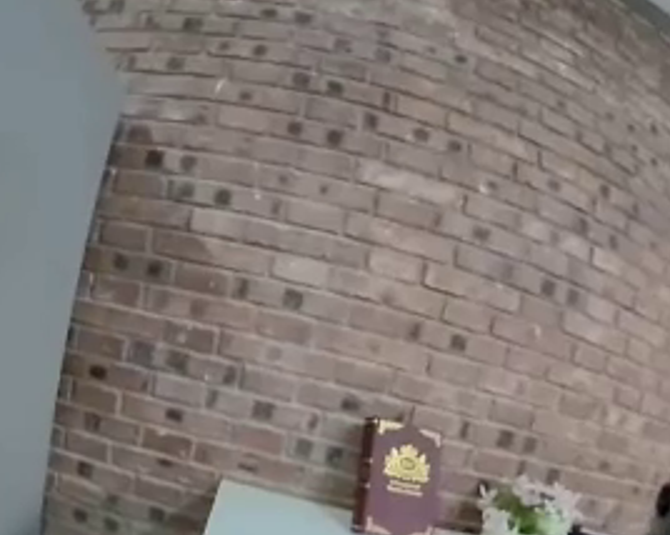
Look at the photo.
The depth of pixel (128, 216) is 29 in.
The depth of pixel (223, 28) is 33 in.
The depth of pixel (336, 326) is 31 in.
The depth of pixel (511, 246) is 35 in.
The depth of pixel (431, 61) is 36 in.
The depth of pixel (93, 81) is 22 in.
